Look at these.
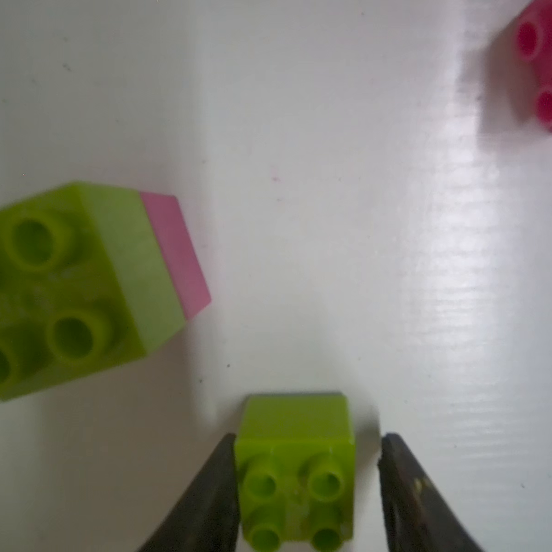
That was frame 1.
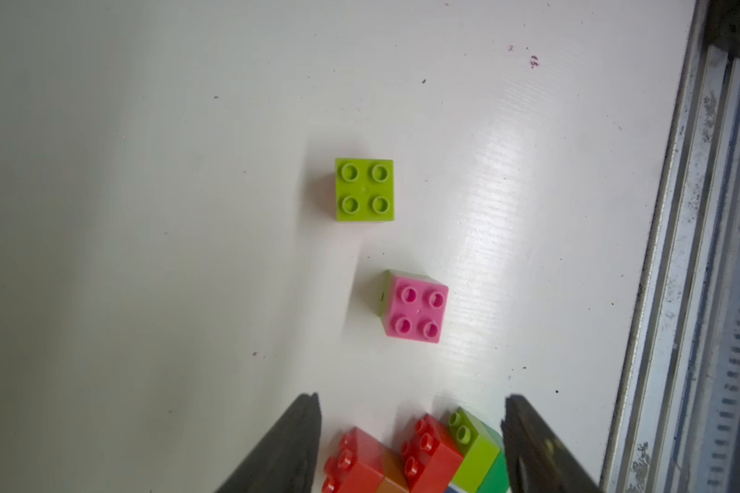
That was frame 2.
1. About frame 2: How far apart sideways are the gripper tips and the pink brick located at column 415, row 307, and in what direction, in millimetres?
Right by 2 mm
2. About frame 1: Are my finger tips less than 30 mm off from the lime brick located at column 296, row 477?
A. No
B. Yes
B. Yes
